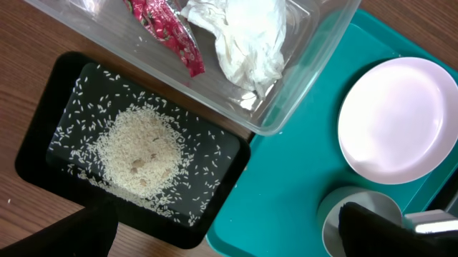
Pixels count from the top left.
Q1. In the photo, does the white napkin @ (x=243, y=36) appear to the left of the hand?
A1. No.

Q2. The white napkin @ (x=243, y=36) — depth? (Unit: millimeters)
A2. 286

Q3. In the wrist cam view, is the red wrapper @ (x=168, y=32) up or down from where the gripper points, and by how much? (Unit: millimeters) Count down as positive.
A3. -54

Q4. Would the gripper have to move left or right to meet the red wrapper @ (x=168, y=32)?
A4. left

Q5. In the wrist camera, up or down from the end effector centerline, how far is the white napkin @ (x=243, y=36)? (Unit: millimeters) Use signs: + is down.
A5. -50

Q6. How far left/right must the TCP travel to sit in line with the plate @ (x=397, y=117)? (Unit: millimeters) Count right as positive.
A6. +257

Q7. How far in the gripper's pointing direction does the plate @ (x=397, y=117) lie beyond the fingertips? (Unit: millimeters)
A7. 255

Q8. distance camera the red wrapper @ (x=168, y=32)
(Unit: millimeters)
A8. 286

